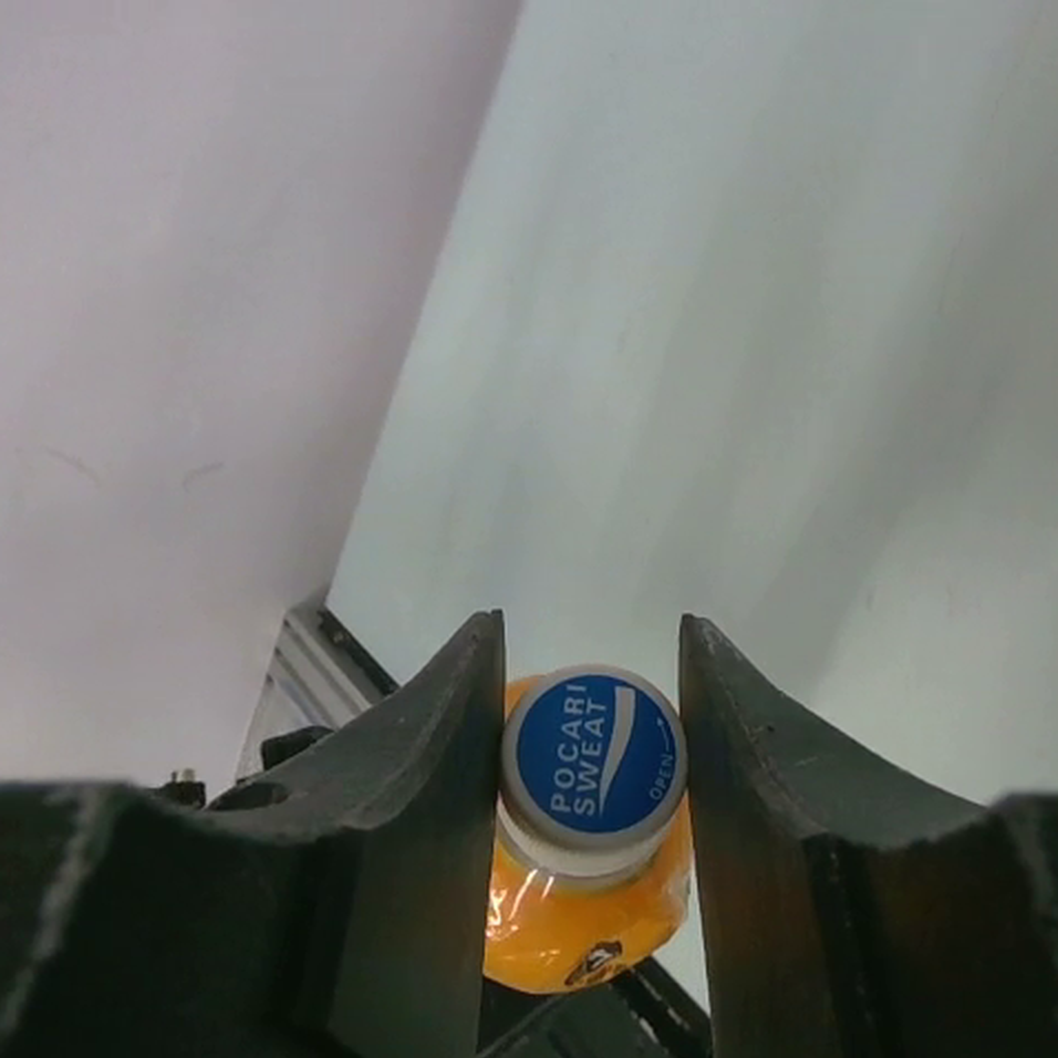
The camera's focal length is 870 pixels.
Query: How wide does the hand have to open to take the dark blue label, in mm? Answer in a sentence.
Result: Edge to edge, the dark blue label spans 23 millimetres.
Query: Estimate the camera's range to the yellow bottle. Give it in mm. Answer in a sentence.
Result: The camera sees the yellow bottle at a depth of 140 millimetres.
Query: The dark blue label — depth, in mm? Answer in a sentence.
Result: The camera depth at the dark blue label is 128 millimetres.
